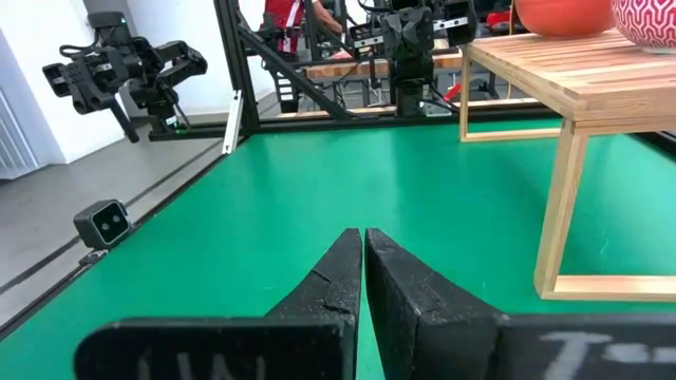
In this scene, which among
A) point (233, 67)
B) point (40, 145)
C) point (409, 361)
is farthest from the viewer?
point (40, 145)

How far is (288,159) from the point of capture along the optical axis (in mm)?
642

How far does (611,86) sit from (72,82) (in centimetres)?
83.4

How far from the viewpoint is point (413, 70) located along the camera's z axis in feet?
2.24

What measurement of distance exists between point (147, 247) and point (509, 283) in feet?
1.33

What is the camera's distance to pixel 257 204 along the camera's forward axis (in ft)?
1.62

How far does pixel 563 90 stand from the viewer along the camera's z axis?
0.738ft

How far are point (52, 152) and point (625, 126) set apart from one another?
477.3 centimetres

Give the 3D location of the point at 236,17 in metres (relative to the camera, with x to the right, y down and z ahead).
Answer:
(-0.208, -0.360, 0.715)

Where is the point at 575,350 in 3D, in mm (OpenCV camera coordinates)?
(25, 17, 36)

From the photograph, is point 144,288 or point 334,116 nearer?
point 144,288

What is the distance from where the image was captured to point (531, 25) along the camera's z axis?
1.455 feet

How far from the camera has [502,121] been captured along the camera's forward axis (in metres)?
0.69

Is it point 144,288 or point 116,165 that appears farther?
point 116,165

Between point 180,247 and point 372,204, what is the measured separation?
245 millimetres

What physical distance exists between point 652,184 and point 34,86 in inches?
182.12

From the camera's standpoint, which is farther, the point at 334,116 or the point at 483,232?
the point at 334,116

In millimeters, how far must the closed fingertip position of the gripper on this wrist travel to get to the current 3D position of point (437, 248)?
269

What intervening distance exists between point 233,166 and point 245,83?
0.23m

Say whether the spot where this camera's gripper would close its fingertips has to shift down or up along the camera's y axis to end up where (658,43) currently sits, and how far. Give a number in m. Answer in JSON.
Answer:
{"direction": "up", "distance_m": 0.135}

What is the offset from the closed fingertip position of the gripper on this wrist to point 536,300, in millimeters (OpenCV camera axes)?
(154, 72, 172)

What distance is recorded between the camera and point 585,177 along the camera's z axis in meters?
0.46

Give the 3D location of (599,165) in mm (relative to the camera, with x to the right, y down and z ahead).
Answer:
(372, -35, 483)

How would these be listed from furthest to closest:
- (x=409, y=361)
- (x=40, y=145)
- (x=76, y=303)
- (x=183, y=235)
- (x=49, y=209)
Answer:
(x=40, y=145) > (x=49, y=209) > (x=183, y=235) > (x=76, y=303) > (x=409, y=361)

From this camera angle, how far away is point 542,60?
31.9 cm

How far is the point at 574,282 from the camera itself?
28.2cm

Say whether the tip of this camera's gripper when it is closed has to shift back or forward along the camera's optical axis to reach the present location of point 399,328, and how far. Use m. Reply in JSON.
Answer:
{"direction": "back", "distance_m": 0.038}
